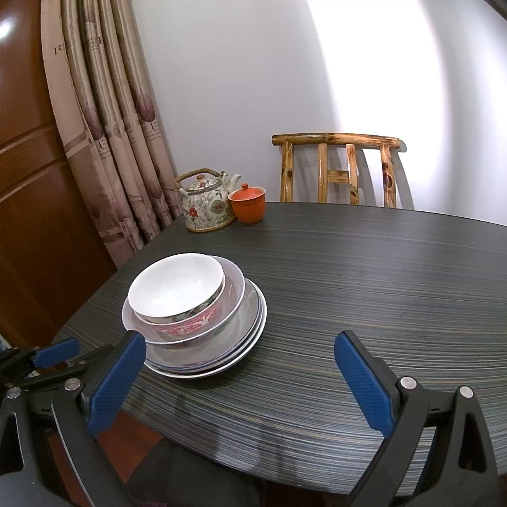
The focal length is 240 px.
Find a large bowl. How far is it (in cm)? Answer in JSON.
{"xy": [177, 284], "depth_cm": 28.2}
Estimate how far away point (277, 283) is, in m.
0.375
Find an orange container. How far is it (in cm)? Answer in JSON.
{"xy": [248, 199], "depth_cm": 50.7}
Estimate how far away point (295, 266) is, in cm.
40.0
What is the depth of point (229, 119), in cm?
74.6
